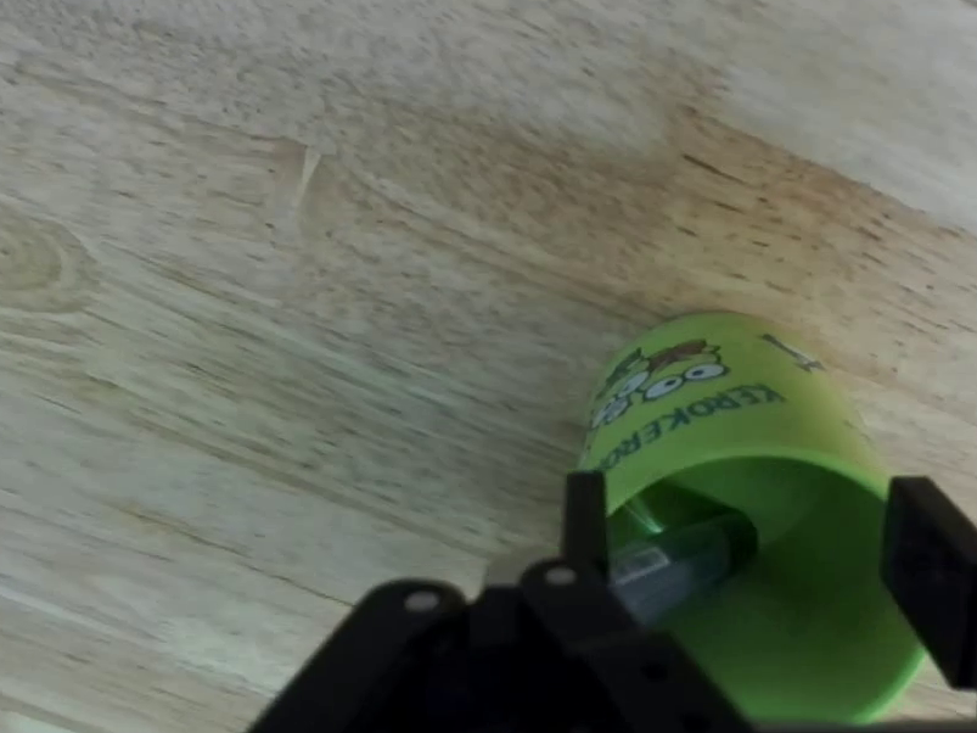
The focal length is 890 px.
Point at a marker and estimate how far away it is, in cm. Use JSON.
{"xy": [685, 565], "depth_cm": 26.7}
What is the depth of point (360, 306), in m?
0.274
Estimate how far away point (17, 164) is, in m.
0.261
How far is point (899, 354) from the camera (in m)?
0.273
